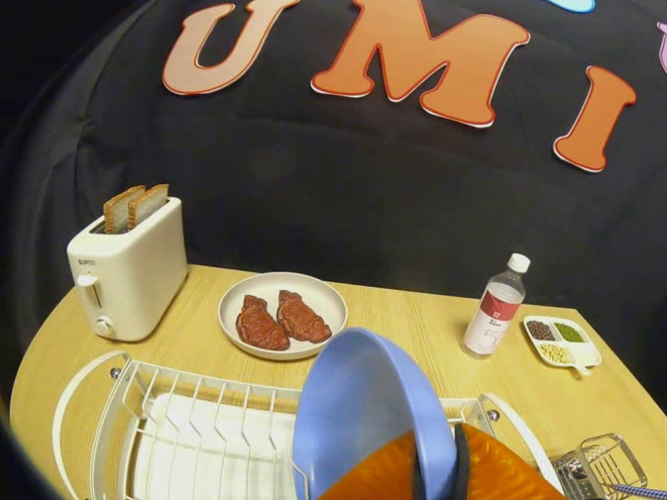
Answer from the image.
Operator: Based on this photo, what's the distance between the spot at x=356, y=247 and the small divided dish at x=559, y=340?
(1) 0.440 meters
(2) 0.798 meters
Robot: 1
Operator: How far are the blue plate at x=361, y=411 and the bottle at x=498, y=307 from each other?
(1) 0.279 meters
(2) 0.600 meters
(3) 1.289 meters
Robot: 1
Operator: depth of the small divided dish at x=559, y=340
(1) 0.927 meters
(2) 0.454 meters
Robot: 2
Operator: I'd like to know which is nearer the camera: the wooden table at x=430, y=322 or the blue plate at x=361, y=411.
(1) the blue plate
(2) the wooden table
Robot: 1
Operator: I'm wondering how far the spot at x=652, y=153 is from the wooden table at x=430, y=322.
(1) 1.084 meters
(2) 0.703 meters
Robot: 2
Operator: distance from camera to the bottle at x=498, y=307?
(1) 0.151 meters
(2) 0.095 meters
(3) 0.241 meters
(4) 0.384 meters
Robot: 4
